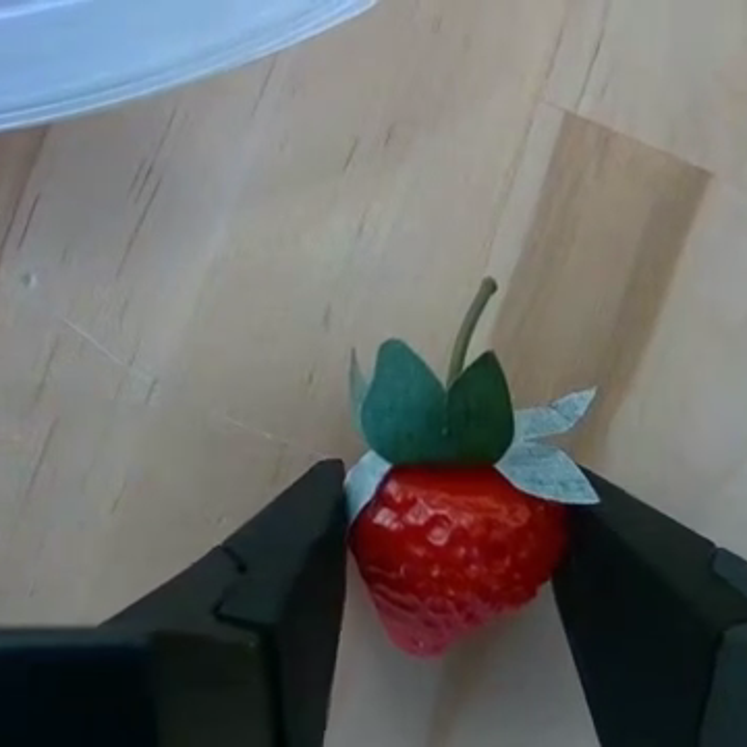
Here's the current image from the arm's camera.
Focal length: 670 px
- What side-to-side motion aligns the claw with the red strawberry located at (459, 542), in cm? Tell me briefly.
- Probably 0.2 centimeters to the left.
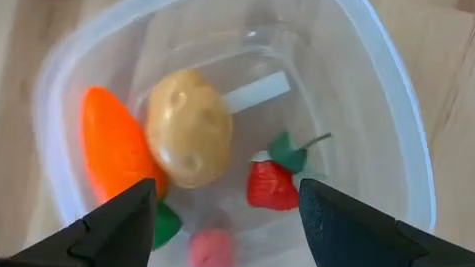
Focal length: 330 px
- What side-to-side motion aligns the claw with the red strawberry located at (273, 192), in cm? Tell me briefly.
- Probably 2.3 centimeters to the right.
